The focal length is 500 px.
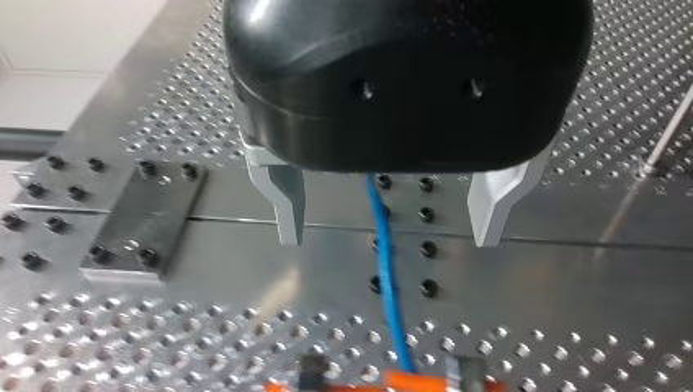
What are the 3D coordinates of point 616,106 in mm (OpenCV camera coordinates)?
(227, -90, 427)

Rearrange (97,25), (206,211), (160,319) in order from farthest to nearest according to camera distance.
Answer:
1. (97,25)
2. (206,211)
3. (160,319)

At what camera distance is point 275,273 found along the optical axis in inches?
11.88

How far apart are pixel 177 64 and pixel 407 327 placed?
338 millimetres

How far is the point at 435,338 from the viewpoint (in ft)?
0.893

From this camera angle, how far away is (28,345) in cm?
26.7

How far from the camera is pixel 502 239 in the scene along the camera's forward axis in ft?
1.060

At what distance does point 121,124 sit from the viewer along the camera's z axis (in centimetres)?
40.2

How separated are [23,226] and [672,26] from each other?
2.056 feet

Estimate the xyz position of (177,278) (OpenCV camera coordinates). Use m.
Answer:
(-0.105, 0.040, 0.298)

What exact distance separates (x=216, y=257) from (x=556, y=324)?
205 millimetres

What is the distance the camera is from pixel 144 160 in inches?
14.08

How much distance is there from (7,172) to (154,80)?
124.5 cm

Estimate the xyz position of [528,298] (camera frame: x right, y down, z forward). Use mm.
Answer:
(104, 51, 292)

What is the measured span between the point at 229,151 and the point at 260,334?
0.534 ft

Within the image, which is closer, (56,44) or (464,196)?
(464,196)

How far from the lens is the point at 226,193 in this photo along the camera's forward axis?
13.74 inches

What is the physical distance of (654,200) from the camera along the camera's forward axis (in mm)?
349

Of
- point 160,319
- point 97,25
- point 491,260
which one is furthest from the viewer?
point 97,25

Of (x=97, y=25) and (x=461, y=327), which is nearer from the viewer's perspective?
(x=461, y=327)

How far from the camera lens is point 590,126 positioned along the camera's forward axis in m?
0.409

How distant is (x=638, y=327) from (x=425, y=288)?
11.9 cm

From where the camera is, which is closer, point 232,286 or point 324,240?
point 232,286
